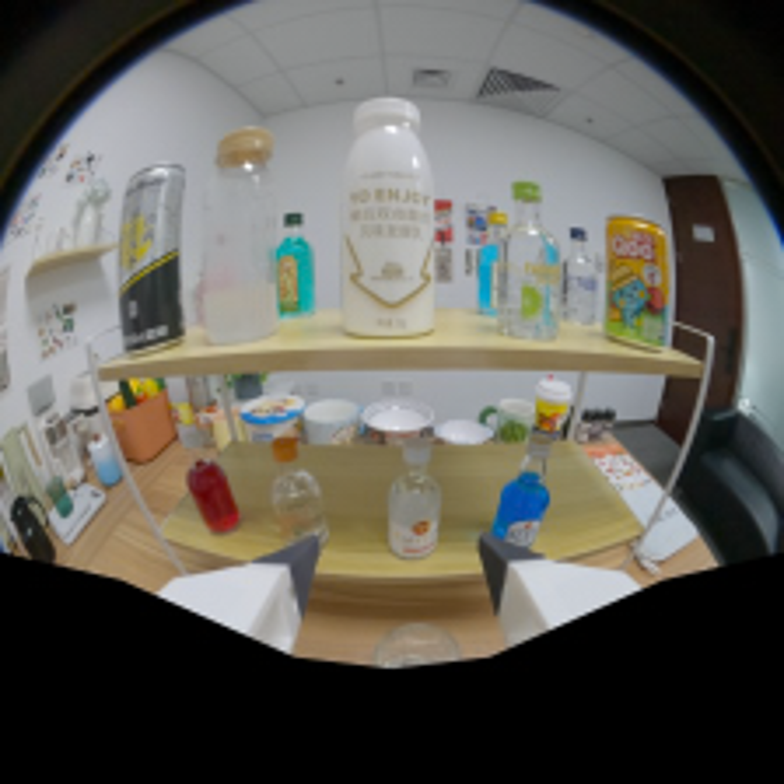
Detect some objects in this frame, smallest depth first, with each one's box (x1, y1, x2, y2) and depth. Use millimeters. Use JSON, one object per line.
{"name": "white milk bottle", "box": [340, 98, 434, 336], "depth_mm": 135}
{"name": "clear bottle green cap", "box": [511, 182, 542, 203], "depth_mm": 137}
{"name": "clear bottle with cork", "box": [203, 126, 276, 343], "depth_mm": 140}
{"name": "clear bottle with cork", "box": [497, 182, 564, 340], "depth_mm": 148}
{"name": "clear bottle white cap", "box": [402, 438, 430, 466], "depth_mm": 192}
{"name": "clear bottle with cork", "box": [388, 438, 441, 560], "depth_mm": 196}
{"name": "blue liquid bottle", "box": [490, 430, 553, 546], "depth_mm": 197}
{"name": "clear bottle with cork", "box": [273, 438, 329, 546], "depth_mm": 201}
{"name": "red liquid bottle", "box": [186, 458, 238, 532], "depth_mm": 209}
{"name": "blue liquid bottle", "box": [476, 210, 508, 315], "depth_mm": 228}
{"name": "blue liquid bottle", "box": [276, 214, 315, 318], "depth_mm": 242}
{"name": "orange basket", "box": [108, 392, 175, 462], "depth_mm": 533}
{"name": "white bowl", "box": [434, 420, 494, 444], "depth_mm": 661}

